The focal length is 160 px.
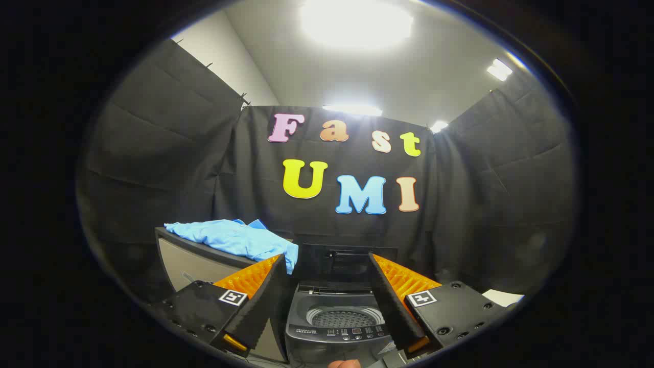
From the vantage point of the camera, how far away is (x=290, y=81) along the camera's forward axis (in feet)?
6.171

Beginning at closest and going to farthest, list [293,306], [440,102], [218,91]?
[293,306] < [218,91] < [440,102]

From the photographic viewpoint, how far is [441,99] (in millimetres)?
1782

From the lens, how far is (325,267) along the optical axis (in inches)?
20.46

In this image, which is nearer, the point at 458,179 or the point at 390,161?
the point at 458,179

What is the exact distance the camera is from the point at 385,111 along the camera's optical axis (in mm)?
2508

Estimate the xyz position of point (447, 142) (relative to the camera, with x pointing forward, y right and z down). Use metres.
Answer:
(1.040, 0.935, -0.417)

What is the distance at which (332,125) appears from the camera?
4.109 feet

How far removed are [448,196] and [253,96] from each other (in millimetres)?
2300

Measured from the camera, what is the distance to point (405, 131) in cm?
126.6

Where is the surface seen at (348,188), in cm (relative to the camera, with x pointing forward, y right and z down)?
(112.2, 11.2, 0.9)

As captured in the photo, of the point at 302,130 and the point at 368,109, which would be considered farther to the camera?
the point at 368,109

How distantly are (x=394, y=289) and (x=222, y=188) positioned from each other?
116.7cm

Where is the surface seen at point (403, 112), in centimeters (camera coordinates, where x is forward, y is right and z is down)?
(241.5, 126.2, -151.8)

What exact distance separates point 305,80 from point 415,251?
2689mm

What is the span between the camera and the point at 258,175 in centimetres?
104.7

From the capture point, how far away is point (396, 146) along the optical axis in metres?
1.224

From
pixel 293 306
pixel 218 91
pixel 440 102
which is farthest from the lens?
pixel 440 102

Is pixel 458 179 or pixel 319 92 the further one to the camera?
pixel 319 92

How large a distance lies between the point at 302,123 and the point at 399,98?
1859 mm

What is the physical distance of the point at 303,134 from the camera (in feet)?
3.969

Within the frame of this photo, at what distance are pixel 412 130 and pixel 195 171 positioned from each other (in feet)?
5.652

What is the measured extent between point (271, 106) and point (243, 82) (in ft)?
2.267
